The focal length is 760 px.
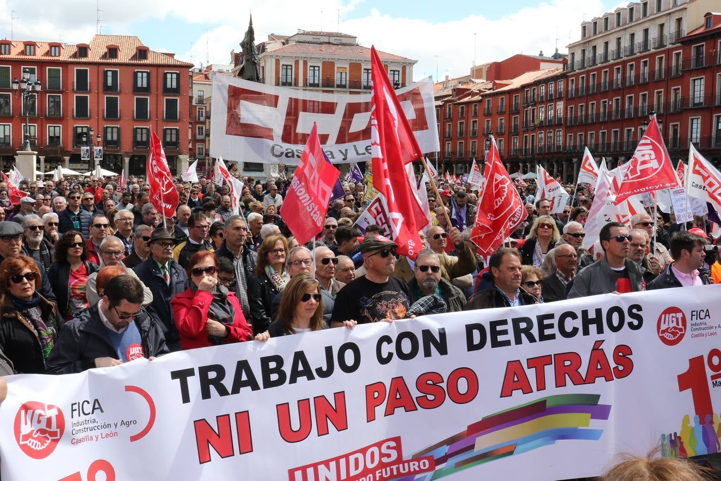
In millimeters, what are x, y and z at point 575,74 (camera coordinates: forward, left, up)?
(64312, -18327, 14149)

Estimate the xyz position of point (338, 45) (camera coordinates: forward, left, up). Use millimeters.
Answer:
(75188, 2204, 19355)

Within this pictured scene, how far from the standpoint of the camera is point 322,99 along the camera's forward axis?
27.5 ft

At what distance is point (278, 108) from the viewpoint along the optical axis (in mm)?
8250

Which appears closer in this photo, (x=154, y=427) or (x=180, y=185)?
(x=154, y=427)

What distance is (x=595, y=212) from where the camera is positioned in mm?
9320

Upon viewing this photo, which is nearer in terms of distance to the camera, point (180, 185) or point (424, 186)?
point (424, 186)

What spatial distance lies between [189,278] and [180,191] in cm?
1274

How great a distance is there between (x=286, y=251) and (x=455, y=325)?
7.51 ft

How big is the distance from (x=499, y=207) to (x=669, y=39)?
51.7 metres

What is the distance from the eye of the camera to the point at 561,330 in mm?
4426

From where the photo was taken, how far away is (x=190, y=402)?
3707 millimetres

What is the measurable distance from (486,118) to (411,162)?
74715 mm

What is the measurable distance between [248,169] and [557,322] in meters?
27.9

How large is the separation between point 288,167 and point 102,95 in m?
25.7

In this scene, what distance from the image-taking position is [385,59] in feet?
241

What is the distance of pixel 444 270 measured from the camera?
6.12 m

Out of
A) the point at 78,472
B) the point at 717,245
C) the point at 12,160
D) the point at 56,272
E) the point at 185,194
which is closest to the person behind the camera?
the point at 78,472

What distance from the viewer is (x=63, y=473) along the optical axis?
3383 millimetres

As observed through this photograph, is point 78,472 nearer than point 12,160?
Yes

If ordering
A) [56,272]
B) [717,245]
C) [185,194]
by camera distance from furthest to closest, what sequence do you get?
[185,194] → [717,245] → [56,272]

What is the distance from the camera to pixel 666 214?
639 inches

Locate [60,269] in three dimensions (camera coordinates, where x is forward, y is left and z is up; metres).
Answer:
(6.27, 2.49, -0.24)
